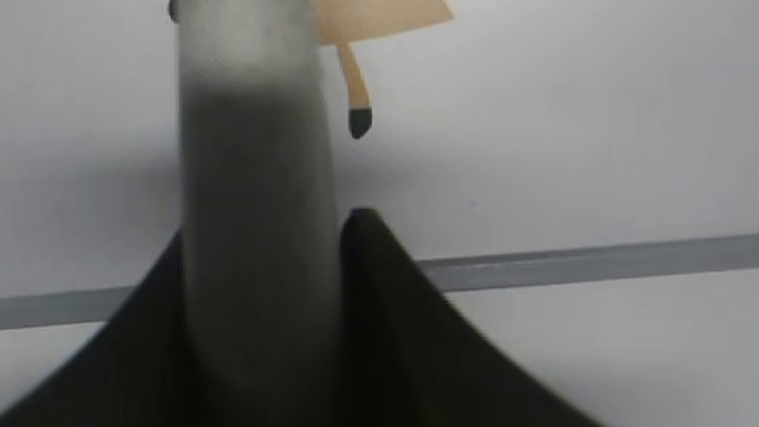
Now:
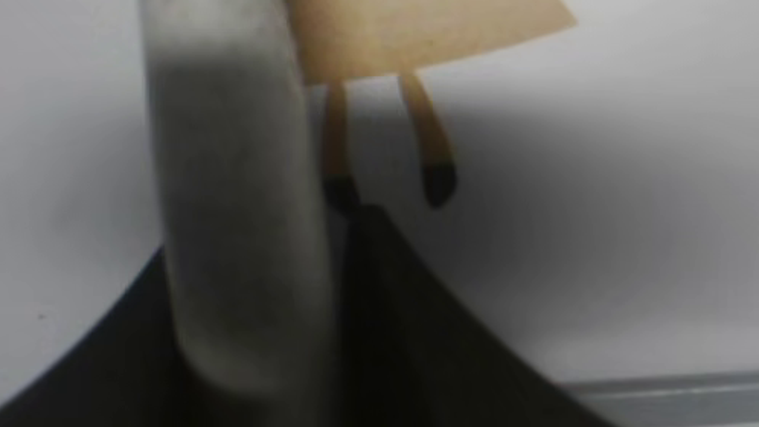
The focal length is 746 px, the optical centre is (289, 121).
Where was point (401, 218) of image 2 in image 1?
[334, 145]
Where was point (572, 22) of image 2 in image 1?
[451, 16]
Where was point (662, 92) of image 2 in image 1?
[505, 65]
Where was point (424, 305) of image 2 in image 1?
on the gripper
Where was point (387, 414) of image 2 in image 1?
on the gripper
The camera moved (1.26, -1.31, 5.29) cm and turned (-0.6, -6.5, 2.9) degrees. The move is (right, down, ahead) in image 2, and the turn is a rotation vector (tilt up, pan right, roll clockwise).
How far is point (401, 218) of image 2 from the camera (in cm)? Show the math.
Match in image 1: (334, 145)
Lens distortion: small
With the camera's turn undone = (334, 145) rotated by (0.6, 6.5, -2.9) degrees = (421, 133)
Shift in y = 133 − 218 = -85 px
Pixels from centre = 133 − 121 = 12 px
Depth = (focal length × move down − pixels from centre × move ahead) ÷ shift = (746 × (-1.31) − 12 × 5.29) ÷ (-85) = (-977.26 − 63.48) ÷ (-85) = -1040.74 ÷ (-85) = 12.2 cm
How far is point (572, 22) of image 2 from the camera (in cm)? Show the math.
Match in image 1: (451, 16)
Lens distortion: small
With the camera's turn undone = (451, 16) rotated by (0.6, 6.5, -2.9) degrees = (537, -6)
Shift in x = 537 − 572 = -35 px
Pixels from centre = 537 − 289 = 248 px
Depth = (focal length × move right − pixels from centre × move ahead) ÷ shift = (746 × 1.26 − 248 × 5.29) ÷ (-35) = (939.96 − 1311.92) ÷ (-35) = -371.96 ÷ (-35) = 10.6 cm
